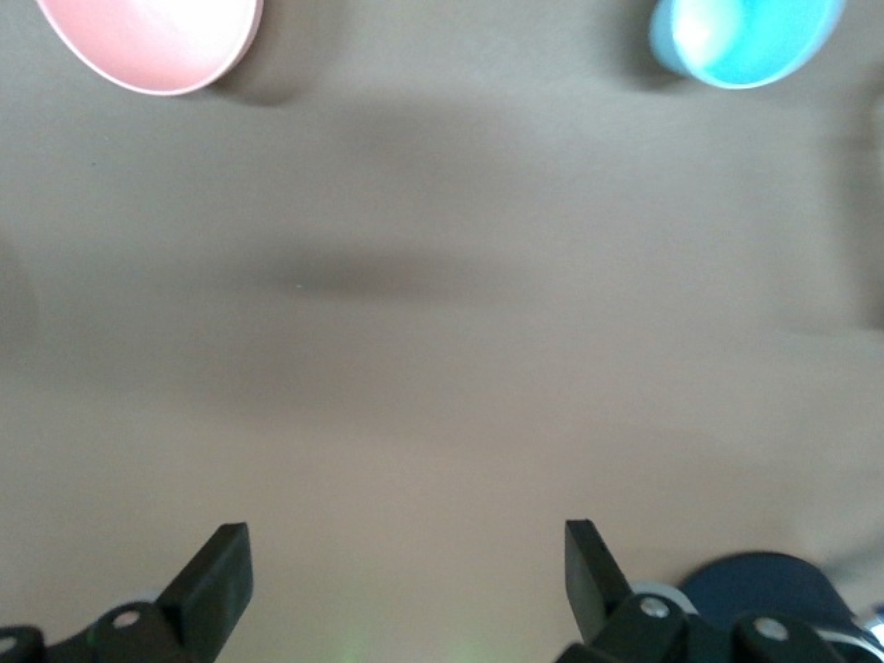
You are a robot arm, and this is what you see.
From the end effector's own viewpoint, up or down to point at the pink plate at 155,47?
up
Please estimate how far the pink plate at 155,47 lies ahead of the gripper tips along its pointing axis. In cm, please. Just the number.
22.0
How far left or right of the fingertips is the pink plate at 155,47? In cm, please. Just the number. Use signs: + is right.
-18.1
